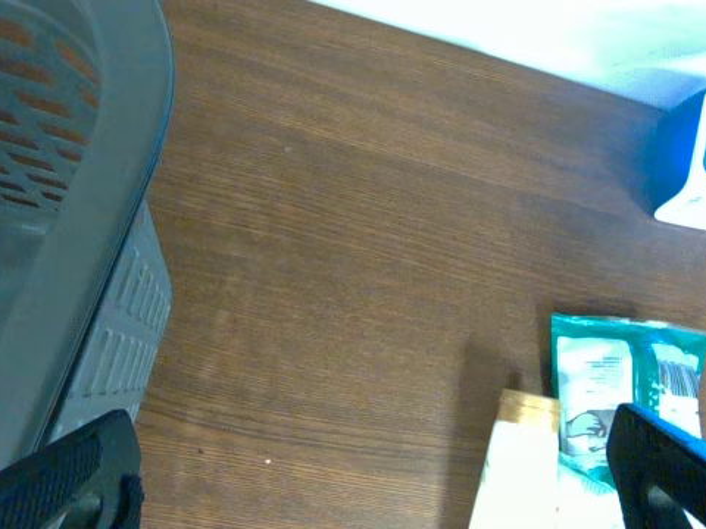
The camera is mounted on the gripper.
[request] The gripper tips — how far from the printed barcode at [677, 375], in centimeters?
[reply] ~40.7 cm
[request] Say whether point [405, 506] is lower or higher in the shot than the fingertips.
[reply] Lower
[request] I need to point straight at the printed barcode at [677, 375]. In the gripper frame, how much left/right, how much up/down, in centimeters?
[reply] Right: 25.6 cm, down: 19.0 cm
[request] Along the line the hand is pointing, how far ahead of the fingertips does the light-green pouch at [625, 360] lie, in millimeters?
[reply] ~265 mm
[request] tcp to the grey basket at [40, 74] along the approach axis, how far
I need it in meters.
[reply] ~0.148 m
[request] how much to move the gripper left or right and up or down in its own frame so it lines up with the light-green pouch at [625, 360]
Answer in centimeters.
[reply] Right: 21.6 cm, down: 18.4 cm
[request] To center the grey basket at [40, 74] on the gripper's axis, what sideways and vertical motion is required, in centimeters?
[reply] Left: 14.5 cm, up: 5.7 cm
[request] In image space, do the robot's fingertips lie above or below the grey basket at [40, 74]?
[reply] Below
